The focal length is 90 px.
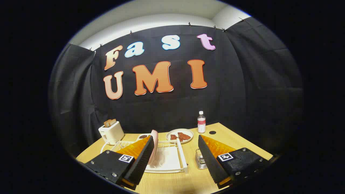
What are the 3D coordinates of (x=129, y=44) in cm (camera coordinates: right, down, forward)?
(-47.6, -67.7, 65.7)

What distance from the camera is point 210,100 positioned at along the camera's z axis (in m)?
0.750

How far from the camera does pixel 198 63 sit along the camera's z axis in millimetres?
703

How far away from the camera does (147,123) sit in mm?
768

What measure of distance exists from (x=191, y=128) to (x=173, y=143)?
13.19 inches

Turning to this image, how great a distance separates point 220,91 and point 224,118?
1.031 feet

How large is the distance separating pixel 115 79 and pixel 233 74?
45.42 inches

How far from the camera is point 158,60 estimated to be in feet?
2.278

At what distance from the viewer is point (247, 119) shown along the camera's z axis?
66.2 cm

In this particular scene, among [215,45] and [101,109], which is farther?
[101,109]

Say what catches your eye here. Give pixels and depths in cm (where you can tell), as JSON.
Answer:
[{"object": "pink plate", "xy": [154, 146]}, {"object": "white dish rack", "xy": [172, 162], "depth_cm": 32.8}, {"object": "water bottle", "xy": [201, 122]}, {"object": "small clear container", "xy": [200, 159]}]

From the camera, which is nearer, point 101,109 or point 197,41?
point 197,41

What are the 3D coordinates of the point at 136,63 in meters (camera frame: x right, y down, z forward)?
(-0.351, -0.399, 0.692)

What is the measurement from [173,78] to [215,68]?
1.363ft

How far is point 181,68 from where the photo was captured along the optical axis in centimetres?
70.8

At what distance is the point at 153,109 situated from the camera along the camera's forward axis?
75.2cm

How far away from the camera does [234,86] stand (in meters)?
0.702

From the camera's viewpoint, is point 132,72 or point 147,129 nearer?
point 132,72
